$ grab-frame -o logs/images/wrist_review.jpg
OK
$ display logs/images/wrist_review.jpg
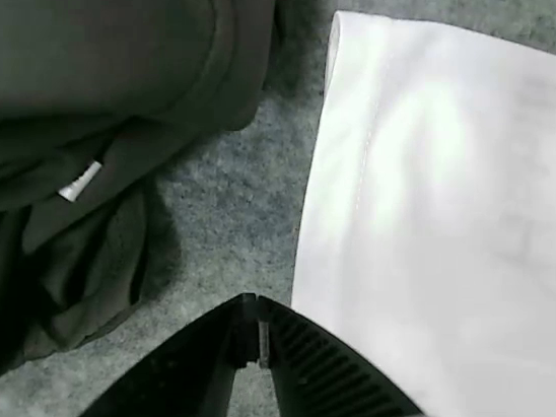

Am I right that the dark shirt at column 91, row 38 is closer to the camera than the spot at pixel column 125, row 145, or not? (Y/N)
Y

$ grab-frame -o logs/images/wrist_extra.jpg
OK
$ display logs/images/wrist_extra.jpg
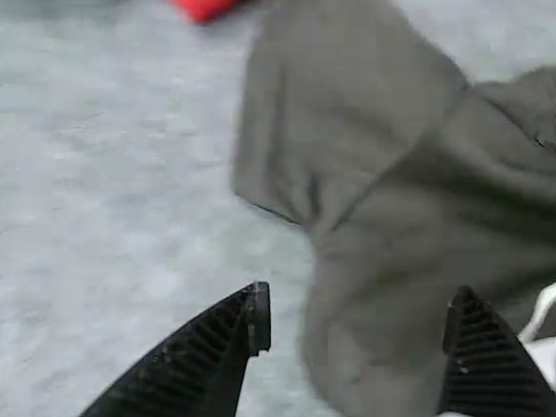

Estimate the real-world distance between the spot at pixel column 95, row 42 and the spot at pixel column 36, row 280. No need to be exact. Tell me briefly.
Looks like 4 inches.

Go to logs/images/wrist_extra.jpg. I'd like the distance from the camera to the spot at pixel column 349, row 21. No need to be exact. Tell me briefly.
Around 8 inches.

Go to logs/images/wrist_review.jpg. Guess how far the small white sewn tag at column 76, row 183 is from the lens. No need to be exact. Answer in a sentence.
It's 5 inches away.

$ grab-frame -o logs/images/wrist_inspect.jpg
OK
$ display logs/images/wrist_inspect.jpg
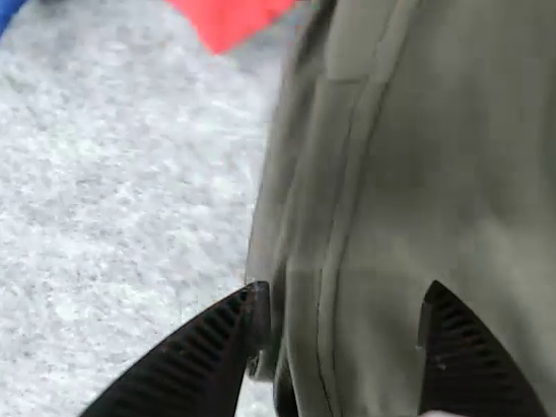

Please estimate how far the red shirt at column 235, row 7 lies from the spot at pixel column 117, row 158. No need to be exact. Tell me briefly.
Approximately 2 inches.

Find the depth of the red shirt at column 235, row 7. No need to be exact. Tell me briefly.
Maybe 4 inches.

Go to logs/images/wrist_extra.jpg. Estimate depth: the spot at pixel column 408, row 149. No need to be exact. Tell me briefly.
Depth: 8 inches.

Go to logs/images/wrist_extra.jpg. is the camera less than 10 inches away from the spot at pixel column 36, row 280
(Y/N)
Y

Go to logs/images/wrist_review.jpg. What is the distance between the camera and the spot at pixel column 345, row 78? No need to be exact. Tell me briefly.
Somewhere near 6 inches.

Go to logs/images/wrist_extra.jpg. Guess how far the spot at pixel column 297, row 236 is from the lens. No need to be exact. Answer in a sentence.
It's 8 inches away.

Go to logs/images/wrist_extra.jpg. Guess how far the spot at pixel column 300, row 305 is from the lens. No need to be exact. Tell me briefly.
8 inches or so.

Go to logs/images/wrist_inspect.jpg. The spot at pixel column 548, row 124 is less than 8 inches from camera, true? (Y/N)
Y

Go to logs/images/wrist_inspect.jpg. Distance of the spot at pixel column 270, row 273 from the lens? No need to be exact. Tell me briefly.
Roughly 6 inches.

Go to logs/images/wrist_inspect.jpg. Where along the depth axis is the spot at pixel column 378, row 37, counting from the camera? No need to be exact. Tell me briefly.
Looks like 4 inches.

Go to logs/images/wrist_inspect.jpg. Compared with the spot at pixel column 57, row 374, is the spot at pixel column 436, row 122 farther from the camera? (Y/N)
N

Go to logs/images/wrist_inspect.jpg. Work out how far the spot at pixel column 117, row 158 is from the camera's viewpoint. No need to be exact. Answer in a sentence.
It's roughly 5 inches from the lens.

